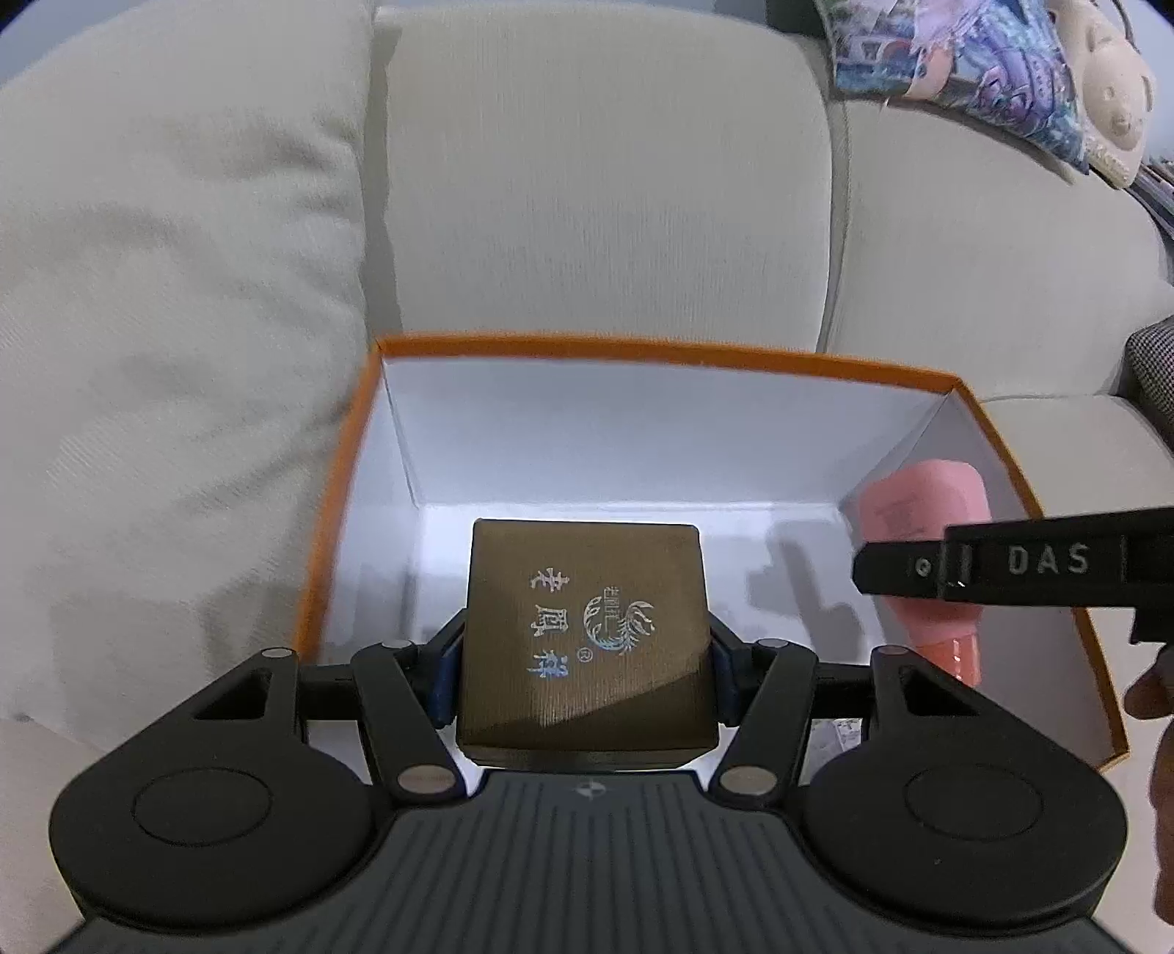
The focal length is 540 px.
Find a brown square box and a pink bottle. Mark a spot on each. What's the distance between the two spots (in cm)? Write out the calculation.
Brown square box: pixel (585, 667), depth ≈ 10.8 cm
Pink bottle: pixel (923, 498), depth ≈ 16.4 cm
Offset across the image ≈ 12.1 cm
Depth offset = 16.4 - 10.8 = 5.6 cm
Distance = sqrt(offset across the image^2 + depth offset^2) = sqrt(12.1^2 + 5.6^2) = 13.3 cm
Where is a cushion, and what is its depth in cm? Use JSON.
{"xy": [181, 197], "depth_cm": 15.7}
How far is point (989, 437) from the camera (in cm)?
22.4
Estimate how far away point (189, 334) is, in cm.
17.1
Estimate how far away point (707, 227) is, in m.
0.331
